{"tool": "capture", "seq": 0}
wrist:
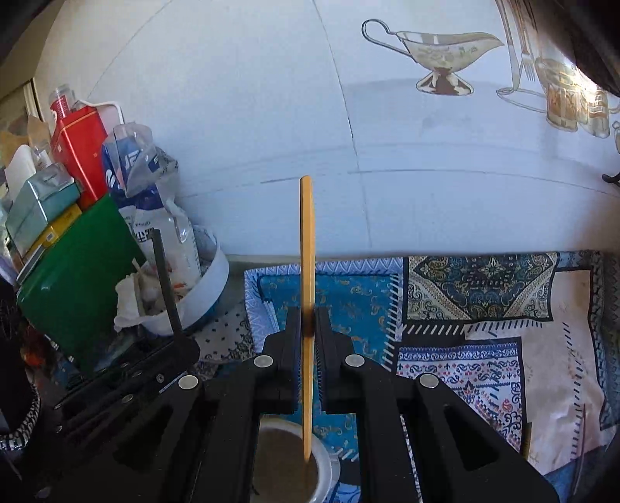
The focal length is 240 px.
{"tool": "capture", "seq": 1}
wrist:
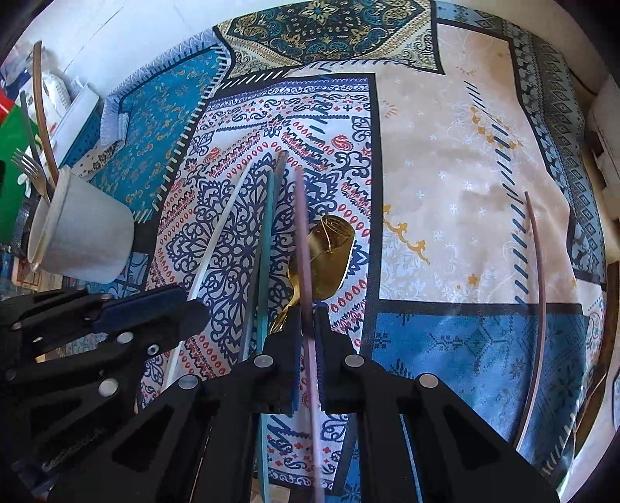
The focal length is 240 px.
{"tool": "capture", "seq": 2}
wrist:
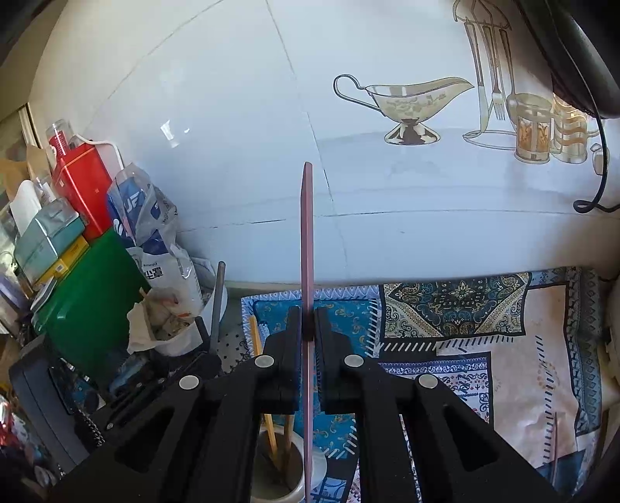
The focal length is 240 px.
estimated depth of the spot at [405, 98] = 0.17 meters.
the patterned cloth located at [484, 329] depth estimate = 0.27 meters.
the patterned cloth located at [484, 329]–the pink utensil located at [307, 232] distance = 0.32 meters.
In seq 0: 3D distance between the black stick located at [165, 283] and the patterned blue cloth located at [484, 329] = 0.33 meters.
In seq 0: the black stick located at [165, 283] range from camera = 0.14 meters.
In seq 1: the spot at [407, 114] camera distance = 0.15 meters.
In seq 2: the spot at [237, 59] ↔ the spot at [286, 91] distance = 0.07 meters.
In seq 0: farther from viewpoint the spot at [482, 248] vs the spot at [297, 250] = The spot at [297, 250].
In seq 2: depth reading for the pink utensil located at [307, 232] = 0.13 meters.
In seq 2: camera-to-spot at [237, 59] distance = 0.18 meters.
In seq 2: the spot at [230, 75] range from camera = 0.19 meters.
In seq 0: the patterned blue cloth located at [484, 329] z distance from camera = 0.22 meters.
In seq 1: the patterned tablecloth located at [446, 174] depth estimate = 0.13 meters.
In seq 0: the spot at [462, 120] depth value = 0.16 meters.
